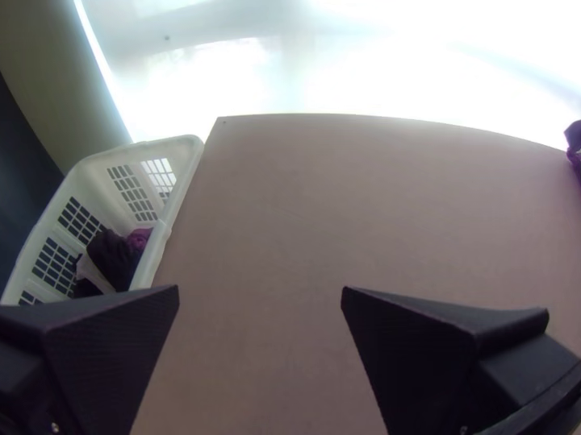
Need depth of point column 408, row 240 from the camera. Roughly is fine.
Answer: about 14 inches
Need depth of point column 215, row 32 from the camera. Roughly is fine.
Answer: about 22 inches
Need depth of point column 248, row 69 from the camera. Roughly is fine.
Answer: about 25 inches
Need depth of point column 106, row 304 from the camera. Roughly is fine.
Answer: about 2 inches
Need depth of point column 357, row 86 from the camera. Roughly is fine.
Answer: about 25 inches
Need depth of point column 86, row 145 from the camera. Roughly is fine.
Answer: about 34 inches
